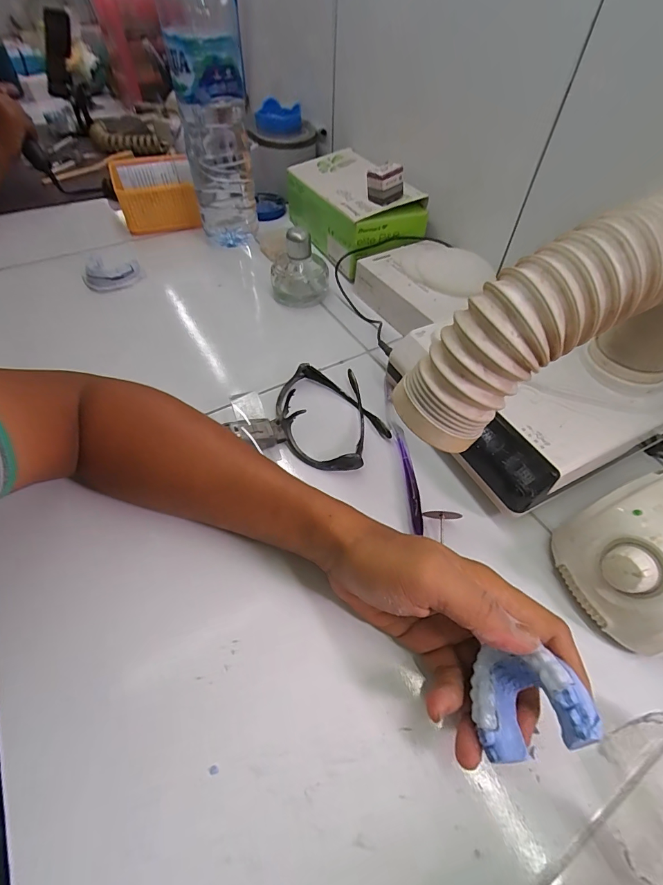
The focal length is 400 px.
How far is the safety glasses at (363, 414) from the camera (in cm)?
38.9
